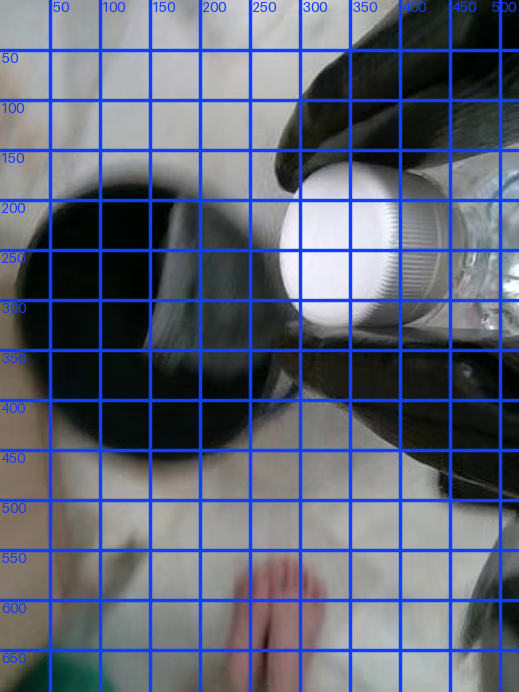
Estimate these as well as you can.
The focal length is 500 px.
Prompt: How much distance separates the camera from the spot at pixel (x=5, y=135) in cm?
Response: 84.3 centimeters

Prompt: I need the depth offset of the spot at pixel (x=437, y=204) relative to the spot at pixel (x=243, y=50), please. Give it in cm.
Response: -62.8 centimeters

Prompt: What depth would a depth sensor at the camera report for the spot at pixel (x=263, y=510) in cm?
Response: 83.1 centimeters

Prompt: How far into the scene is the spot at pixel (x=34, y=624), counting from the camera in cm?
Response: 79.3 centimeters

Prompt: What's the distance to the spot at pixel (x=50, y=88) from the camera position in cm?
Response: 82.0 centimeters

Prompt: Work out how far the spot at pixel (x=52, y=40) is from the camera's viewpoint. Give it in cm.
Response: 81.3 centimeters

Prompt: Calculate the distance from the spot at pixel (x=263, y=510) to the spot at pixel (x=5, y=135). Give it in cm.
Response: 76.3 centimeters

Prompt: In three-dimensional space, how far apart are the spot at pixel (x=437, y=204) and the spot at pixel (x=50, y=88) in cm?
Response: 92.2 centimeters

